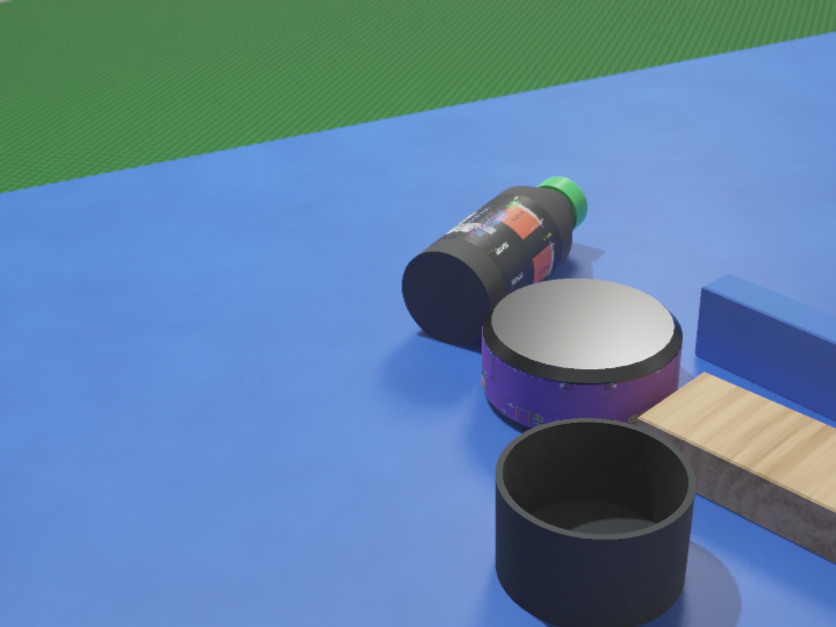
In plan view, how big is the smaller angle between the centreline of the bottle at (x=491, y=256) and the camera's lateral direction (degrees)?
approximately 58 deg
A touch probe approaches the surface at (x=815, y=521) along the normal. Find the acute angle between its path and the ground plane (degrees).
approximately 0 deg
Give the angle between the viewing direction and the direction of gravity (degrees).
approximately 60 deg
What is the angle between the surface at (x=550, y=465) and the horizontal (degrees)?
approximately 90 deg
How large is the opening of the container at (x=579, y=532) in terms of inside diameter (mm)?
approximately 63 mm
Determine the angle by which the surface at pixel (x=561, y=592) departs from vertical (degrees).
approximately 0 deg
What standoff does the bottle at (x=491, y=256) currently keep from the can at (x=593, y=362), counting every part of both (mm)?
approximately 4 mm
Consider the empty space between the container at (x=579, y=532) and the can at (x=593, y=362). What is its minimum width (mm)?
approximately 38 mm
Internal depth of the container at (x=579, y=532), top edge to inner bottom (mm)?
approximately 36 mm
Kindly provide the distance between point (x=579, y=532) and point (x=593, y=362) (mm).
approximately 75 mm
